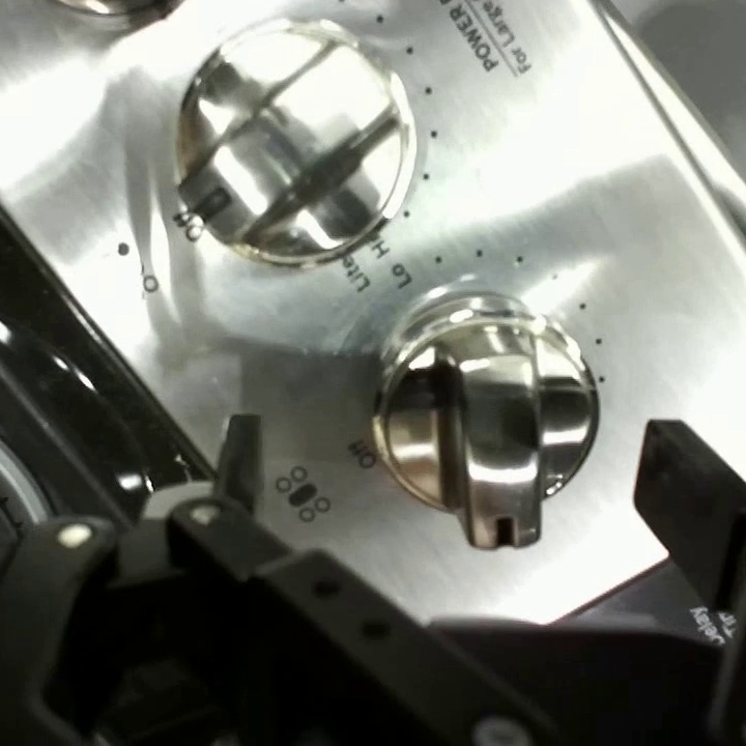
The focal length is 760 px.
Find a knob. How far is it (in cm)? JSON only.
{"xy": [297, 125], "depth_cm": 15.0}
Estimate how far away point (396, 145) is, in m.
0.160
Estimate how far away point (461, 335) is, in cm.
17.1
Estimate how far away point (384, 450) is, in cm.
18.0
